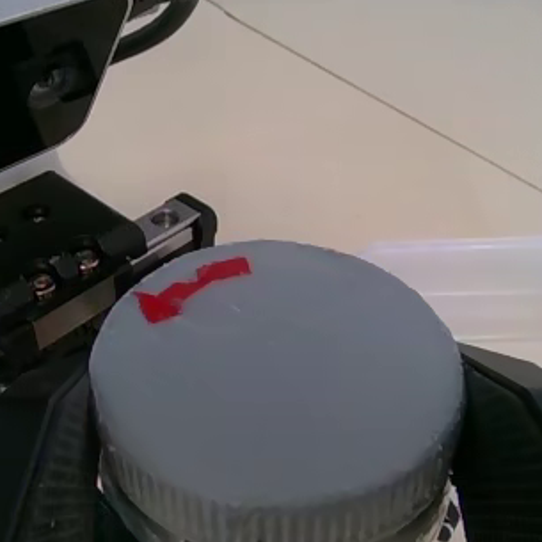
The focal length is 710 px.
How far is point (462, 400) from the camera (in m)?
0.083
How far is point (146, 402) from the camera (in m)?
0.083
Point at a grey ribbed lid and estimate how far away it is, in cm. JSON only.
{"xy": [279, 418], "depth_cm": 8.1}
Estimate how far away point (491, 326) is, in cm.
28.5
